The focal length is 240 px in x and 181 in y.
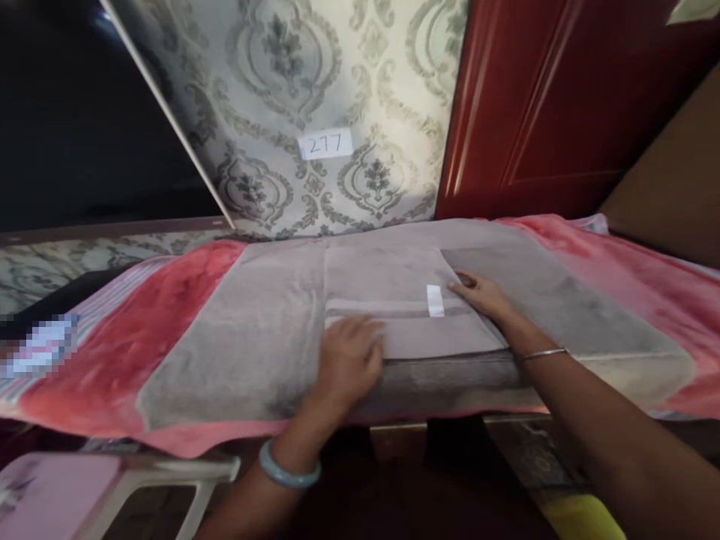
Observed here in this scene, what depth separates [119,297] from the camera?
0.571m

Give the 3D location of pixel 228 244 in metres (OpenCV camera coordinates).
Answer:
(-0.388, -0.099, 0.685)

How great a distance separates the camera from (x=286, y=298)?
0.511m

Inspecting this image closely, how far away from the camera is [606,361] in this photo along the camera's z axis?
37.4 centimetres

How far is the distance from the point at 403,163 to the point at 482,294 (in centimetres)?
48.5

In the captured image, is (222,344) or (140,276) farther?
(140,276)

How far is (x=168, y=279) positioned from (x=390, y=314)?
1.855 ft

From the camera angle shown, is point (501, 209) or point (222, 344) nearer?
point (222, 344)

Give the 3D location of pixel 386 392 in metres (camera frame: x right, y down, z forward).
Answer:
(0.038, 0.234, 0.354)

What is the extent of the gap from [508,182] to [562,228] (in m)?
0.213

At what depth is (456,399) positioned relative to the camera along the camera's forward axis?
1.269 feet

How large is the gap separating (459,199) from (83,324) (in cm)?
104.2

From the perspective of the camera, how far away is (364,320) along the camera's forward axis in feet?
1.128

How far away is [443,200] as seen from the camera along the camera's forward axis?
72.8cm

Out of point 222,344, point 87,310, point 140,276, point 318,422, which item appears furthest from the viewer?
point 140,276

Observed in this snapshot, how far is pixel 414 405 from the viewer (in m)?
0.401

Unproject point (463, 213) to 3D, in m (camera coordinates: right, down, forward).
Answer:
(0.315, -0.228, 0.769)

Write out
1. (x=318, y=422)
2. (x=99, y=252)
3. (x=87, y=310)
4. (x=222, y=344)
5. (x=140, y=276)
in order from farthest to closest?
(x=99, y=252) > (x=140, y=276) > (x=87, y=310) > (x=222, y=344) > (x=318, y=422)

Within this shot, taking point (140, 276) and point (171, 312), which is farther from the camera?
point (140, 276)

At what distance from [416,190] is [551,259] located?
1.321 ft

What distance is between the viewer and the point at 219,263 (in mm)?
644

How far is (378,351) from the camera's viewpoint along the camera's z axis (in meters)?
0.303

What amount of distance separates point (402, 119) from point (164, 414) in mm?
874
